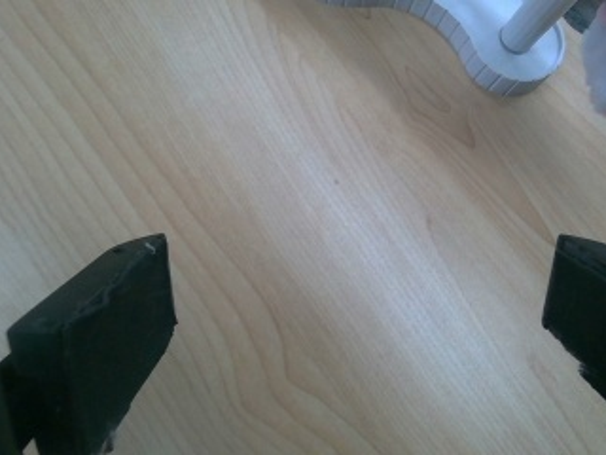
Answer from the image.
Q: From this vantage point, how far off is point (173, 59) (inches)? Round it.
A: Around 9 inches
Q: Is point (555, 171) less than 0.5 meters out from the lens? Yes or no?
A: Yes
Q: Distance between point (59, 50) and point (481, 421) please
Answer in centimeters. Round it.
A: Around 30 centimeters
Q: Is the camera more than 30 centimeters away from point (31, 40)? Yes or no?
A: No
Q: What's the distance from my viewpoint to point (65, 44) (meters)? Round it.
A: Around 0.23 meters
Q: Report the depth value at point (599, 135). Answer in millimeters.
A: Around 241 millimeters
